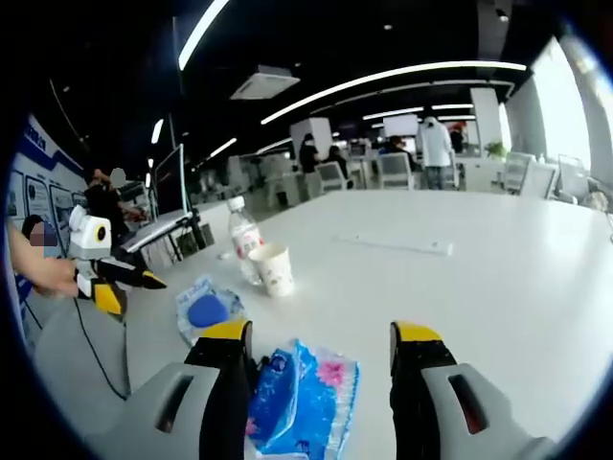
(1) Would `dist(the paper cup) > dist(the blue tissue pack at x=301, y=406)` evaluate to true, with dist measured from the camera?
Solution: yes
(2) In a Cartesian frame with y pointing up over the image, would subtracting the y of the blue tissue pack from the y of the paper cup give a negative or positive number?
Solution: positive
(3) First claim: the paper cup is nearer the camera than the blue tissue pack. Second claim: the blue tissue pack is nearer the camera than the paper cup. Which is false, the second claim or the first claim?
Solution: the first claim
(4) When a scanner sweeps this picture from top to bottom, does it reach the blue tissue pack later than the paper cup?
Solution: yes
